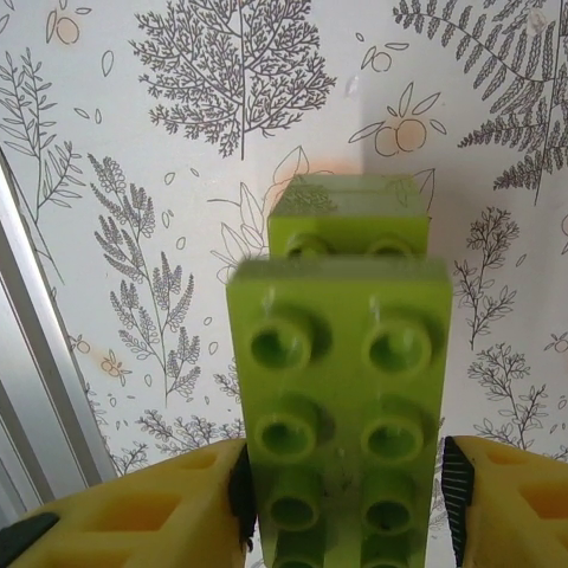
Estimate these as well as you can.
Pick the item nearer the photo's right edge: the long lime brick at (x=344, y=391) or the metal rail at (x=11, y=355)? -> the long lime brick
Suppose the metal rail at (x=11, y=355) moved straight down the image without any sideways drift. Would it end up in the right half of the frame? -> no
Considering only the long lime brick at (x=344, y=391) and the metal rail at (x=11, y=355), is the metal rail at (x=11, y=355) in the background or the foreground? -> the background
